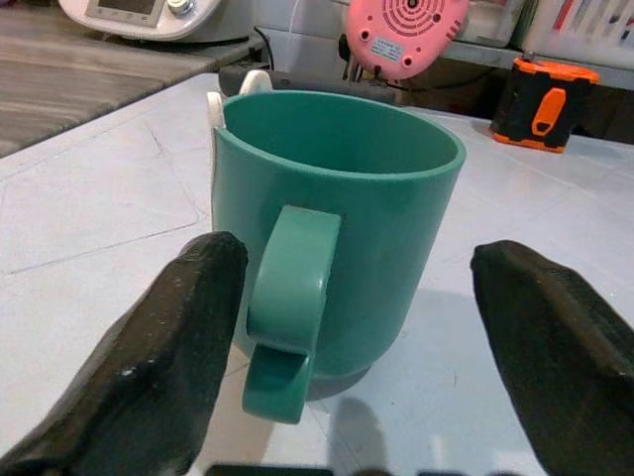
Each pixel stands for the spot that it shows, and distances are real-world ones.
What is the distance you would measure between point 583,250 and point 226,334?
278 mm

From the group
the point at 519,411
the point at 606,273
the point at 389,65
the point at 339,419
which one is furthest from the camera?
the point at 389,65

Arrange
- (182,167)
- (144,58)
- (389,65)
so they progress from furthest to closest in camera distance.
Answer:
(144,58) > (389,65) > (182,167)

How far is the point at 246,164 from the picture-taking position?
10.5 cm

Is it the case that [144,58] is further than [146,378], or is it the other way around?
[144,58]

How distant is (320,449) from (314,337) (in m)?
0.078

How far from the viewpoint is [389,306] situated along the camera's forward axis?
0.128 m

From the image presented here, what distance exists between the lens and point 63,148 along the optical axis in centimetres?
30.4

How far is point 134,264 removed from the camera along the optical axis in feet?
0.666

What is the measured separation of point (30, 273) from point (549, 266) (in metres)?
0.211

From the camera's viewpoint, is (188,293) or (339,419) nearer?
(188,293)

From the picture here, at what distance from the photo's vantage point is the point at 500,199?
32.8 centimetres

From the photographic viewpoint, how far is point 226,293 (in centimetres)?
8.6

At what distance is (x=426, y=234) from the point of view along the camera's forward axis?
120 millimetres

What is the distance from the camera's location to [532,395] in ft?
0.245

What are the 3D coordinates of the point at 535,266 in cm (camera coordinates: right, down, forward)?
(4.4, 0.7, 8.0)

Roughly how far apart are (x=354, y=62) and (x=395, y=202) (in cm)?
48.2

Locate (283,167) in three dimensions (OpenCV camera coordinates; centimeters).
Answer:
(-0.8, -1.6, 9.8)

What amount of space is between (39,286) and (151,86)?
0.347 m

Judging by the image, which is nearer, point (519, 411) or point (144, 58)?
point (519, 411)

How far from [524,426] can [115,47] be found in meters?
0.706

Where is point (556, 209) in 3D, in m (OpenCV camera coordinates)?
(0.196, -0.018, 0.325)

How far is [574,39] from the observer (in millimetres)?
486
